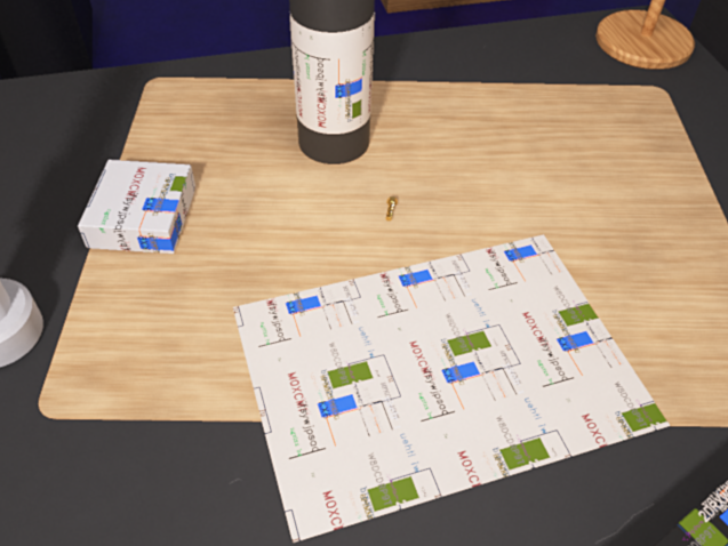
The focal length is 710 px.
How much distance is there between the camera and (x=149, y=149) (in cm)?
74.4

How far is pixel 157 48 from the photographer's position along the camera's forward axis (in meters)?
2.08

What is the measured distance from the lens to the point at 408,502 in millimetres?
503

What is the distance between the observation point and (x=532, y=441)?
0.54 metres

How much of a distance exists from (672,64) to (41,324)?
0.75 meters

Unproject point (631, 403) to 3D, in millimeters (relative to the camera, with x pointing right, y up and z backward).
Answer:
(209, -102, -558)

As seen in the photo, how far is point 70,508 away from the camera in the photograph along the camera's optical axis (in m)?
0.50

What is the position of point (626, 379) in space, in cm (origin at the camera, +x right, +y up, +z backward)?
(21.1, -8.6, -57.2)

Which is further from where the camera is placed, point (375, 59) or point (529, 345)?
point (375, 59)

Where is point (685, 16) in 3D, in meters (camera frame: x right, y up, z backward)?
(1.017, 0.812, -2.258)

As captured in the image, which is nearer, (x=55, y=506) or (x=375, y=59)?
(x=55, y=506)

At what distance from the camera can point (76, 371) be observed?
0.57 m

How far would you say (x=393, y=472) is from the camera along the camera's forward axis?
20.36 inches

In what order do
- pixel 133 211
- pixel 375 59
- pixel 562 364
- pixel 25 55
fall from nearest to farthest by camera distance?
pixel 562 364 → pixel 133 211 → pixel 375 59 → pixel 25 55

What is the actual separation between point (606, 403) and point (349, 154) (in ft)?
1.14

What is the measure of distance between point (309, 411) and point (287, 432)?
2.3cm

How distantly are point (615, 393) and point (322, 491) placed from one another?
0.796 feet

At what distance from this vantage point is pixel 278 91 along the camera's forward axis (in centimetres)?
81.3

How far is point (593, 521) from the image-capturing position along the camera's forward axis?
19.58 inches

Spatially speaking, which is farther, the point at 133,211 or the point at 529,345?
the point at 133,211

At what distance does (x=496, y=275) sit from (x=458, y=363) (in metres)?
0.10

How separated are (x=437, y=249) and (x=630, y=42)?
0.42 m

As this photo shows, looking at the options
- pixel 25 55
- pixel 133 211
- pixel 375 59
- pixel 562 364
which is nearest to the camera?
pixel 562 364
